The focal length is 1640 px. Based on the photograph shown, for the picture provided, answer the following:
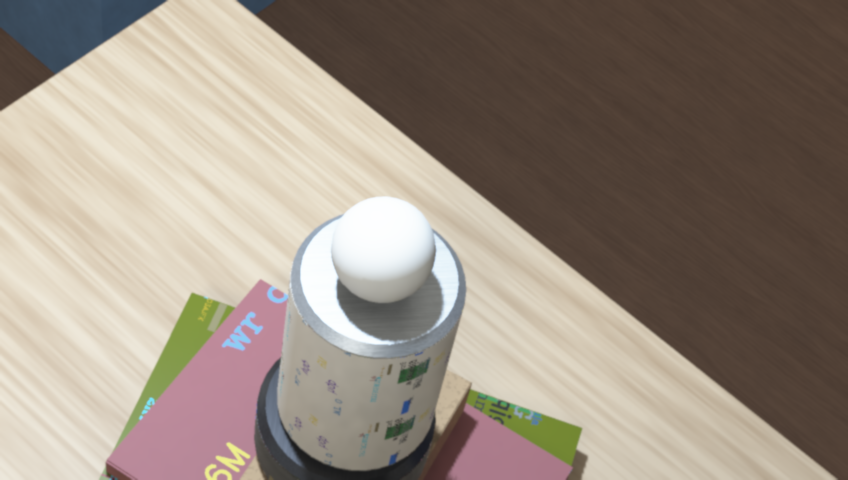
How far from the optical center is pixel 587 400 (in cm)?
90.8

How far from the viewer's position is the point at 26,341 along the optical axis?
0.884m

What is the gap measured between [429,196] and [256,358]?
6.81 inches

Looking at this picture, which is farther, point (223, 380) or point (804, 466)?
point (804, 466)

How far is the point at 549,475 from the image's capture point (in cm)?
83.8

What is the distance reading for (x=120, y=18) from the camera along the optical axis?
79.57 inches

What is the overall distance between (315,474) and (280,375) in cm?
4.9

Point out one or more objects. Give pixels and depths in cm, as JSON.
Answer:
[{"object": "ball", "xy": [383, 250], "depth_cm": 64.3}]

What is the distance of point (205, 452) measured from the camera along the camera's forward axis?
0.821 m

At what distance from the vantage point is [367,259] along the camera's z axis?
64.4 cm

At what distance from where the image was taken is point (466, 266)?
3.111ft

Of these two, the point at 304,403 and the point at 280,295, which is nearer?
the point at 304,403

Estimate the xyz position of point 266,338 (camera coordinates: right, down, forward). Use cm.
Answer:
(-8.3, 5.2, 86.3)

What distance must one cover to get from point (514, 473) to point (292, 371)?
0.173 m

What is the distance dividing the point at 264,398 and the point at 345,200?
22.0 cm

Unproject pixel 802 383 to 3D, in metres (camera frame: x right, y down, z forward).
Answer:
(0.474, 0.180, 2.055)

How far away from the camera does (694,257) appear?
2.145 meters

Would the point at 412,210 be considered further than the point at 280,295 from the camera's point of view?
No
